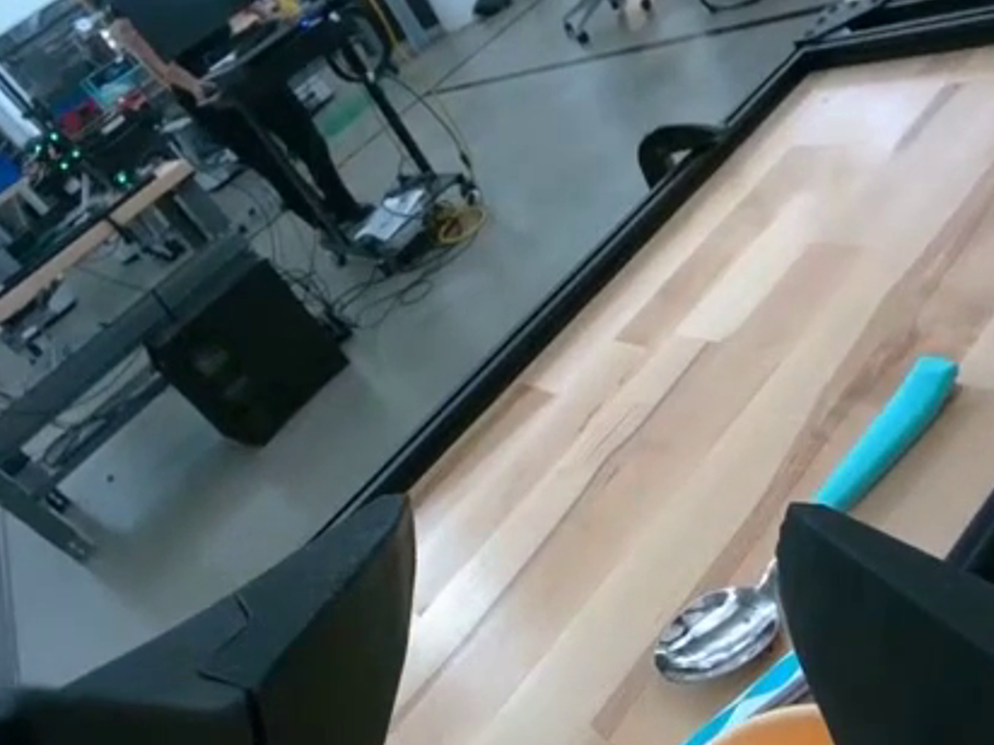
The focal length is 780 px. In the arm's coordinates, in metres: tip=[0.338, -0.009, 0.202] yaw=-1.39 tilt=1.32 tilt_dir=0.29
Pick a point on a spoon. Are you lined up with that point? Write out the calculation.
Spoon: pixel (720, 635)
Where the gripper would land if lowered straight down: below the picture
Gap right in the picture: about -0.014 m
Gap up in the picture: about 0.119 m
Picture right, in the arm's axes = (cos(yaw), sin(yaw)) = (cos(-1.39), sin(-1.39)) = (0.180, -0.984)
Picture up, in the arm's axes = (-sin(yaw), cos(yaw)) = (0.984, 0.180)
Move = gap right * picture right + gap up * picture up = -0.014 * (0.180, -0.984) + 0.119 * (0.984, 0.180) = (0.115, 0.035) m
New position = tip + move = (0.338, -0.009) + (0.115, 0.035) = (0.453, 0.026) m
Distance to move = sqrt(0.115^2 + 0.035^2) = 0.120 m
Lined up (within 0.02 m)? 0.120 >= 0.02, so no
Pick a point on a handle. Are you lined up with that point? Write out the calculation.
Handle: pixel (922, 394)
Where the gripper would land if lowered straight down: below the picture
Gap right in the picture: about 0.102 m
Gap up in the picture: about 0.207 m
Picture right, in the arm's axes = (cos(yaw), sin(yaw)) = (cos(-1.39), sin(-1.39)) = (0.180, -0.984)
Picture up, in the arm's axes = (-sin(yaw), cos(yaw)) = (0.984, 0.180)
Move = gap right * picture right + gap up * picture up = 0.102 * (0.180, -0.984) + 0.207 * (0.984, 0.180) = (0.222, -0.063) m
New position = tip + move = (0.338, -0.009) + (0.222, -0.063) = (0.560, -0.072) m
Distance to move = sqrt(0.222^2 + (-0.063)^2) = 0.231 m
Lined up (within 0.02 m)? 0.231 >= 0.02, so no
